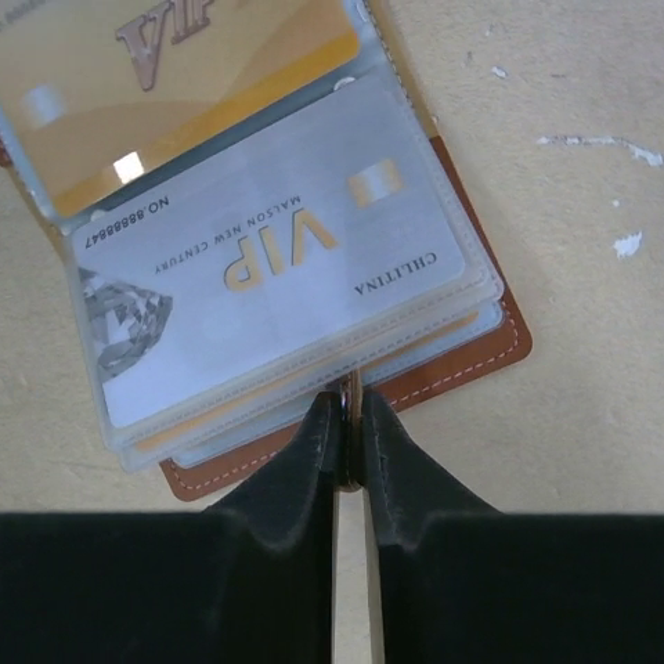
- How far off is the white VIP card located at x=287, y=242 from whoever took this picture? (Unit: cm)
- Approx. 13.6 centimeters.
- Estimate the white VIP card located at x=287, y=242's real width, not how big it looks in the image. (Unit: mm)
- Approx. 52 millimeters.
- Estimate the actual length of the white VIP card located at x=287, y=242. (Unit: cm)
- Approx. 8.9 centimeters.
